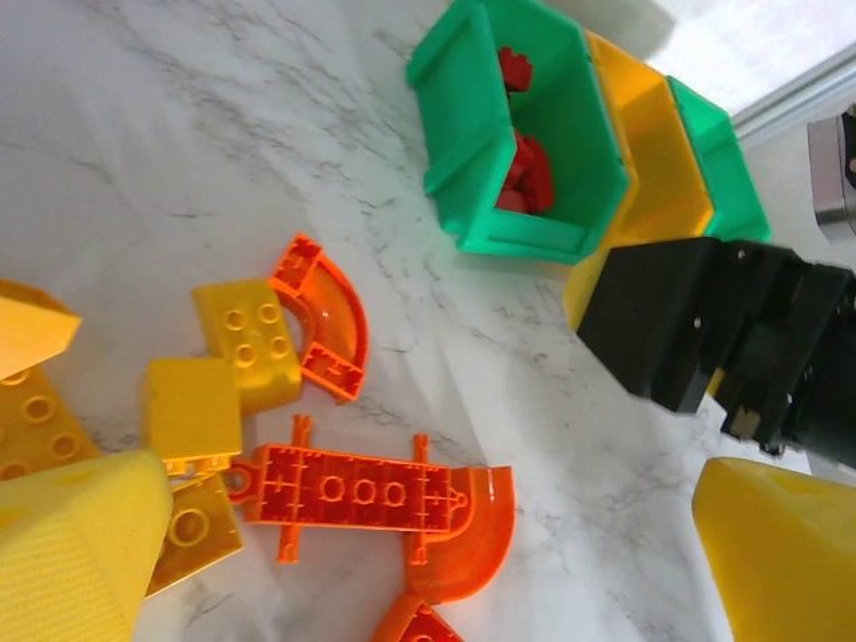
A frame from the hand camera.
Along the horizontal axis, is the end effector right of the flat orange plate at pixel (x=356, y=491)? (Y/N)
=> Y
State whether the fingertips appear to the right or left of the orange arch in the image.
=> right
In the image, to move the flat orange plate at pixel (x=356, y=491) to the orange arch, is the direction down or up?
=> up
